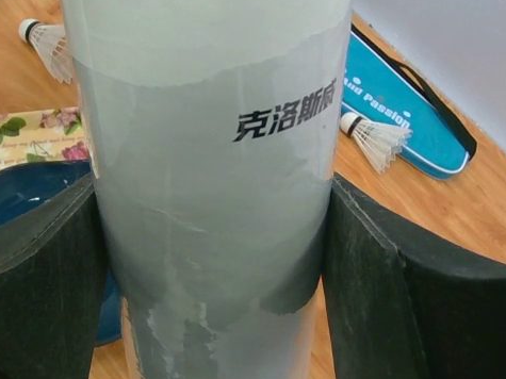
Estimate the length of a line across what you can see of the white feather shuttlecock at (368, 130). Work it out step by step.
Actual size ≈ 7.5 cm
Endpoints: (347, 113), (397, 153)
Apparent size = √((397 − 347)² + (153 − 113)²) = 64 px
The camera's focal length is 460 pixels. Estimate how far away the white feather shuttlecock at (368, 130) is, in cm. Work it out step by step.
Distance from the camera = focal length × actual size ÷ apparent size = 460 × 7.5 ÷ 64 = 53.9 cm
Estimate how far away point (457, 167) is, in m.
0.575
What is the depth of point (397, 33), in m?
0.722
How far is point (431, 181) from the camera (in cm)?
57.4
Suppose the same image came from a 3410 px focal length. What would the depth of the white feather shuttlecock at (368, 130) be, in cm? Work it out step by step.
Distance from the camera = focal length × actual size ÷ apparent size = 3410 × 7.5 ÷ 64 = 399.6 cm
